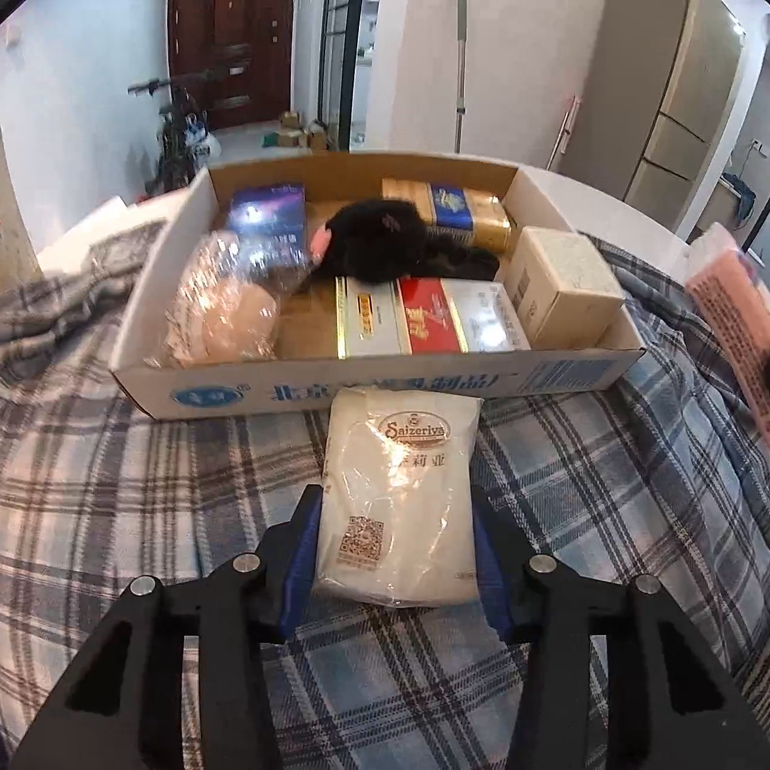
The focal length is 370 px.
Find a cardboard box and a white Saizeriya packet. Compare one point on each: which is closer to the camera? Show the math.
Cardboard box: pixel (261, 386), depth ≈ 13.0 cm
White Saizeriya packet: pixel (395, 531), depth ≈ 10.3 cm
Comparison: 10.3 < 13.0
Answer: white Saizeriya packet
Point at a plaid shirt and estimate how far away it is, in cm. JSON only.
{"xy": [389, 674], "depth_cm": 9.8}
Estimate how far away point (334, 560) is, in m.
0.10
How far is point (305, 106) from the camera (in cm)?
233.3
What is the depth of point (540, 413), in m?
0.17
